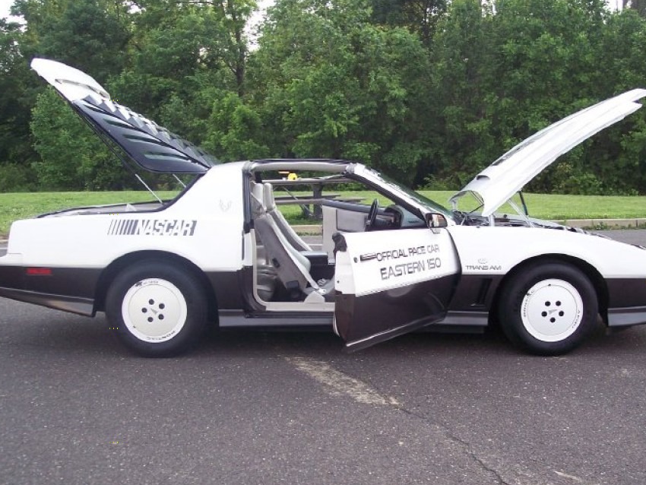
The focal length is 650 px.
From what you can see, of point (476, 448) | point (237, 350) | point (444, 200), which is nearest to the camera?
point (476, 448)

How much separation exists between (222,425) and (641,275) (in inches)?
120

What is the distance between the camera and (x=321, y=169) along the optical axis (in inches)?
189

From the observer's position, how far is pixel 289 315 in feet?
15.2

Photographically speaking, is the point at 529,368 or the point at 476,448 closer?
the point at 476,448

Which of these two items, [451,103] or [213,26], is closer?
[451,103]

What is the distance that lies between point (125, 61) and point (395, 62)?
65.1ft

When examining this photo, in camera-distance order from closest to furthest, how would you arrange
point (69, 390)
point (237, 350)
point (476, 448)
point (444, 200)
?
point (476, 448) < point (69, 390) < point (237, 350) < point (444, 200)

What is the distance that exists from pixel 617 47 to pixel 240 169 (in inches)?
1152

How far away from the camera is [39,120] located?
39.5 metres

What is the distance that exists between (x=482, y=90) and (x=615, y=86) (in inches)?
234

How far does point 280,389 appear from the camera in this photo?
13.4 feet

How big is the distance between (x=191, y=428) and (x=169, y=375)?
0.90 m

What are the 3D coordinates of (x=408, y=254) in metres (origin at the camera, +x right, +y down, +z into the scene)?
(0.57, 0.08, 4.31)

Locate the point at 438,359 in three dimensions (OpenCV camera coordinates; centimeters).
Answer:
(83, 84, 464)

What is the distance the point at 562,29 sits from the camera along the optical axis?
29542mm

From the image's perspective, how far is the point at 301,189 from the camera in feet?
20.0

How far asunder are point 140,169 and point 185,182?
522mm

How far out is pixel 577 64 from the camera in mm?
29201

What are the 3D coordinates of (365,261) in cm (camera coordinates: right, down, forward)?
(26, 12, 406)

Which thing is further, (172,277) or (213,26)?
(213,26)

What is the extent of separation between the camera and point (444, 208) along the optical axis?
17.2 ft

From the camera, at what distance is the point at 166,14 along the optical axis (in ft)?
134
